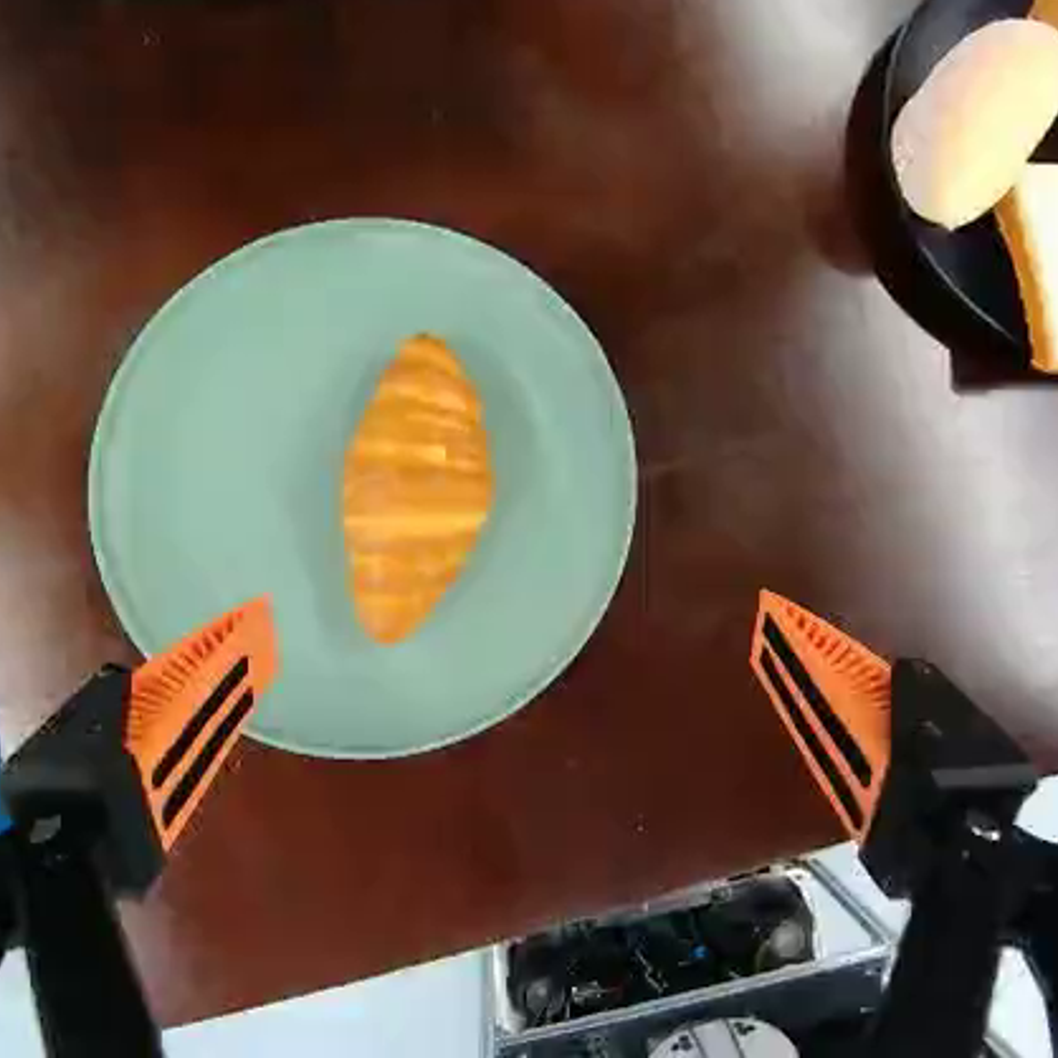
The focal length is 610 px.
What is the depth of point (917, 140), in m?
0.297
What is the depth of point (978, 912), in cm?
9.1
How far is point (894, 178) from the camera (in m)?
0.315
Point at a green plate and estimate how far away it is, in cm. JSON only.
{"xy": [186, 451], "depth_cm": 29.4}
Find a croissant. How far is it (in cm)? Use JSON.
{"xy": [416, 489], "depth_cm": 26.1}
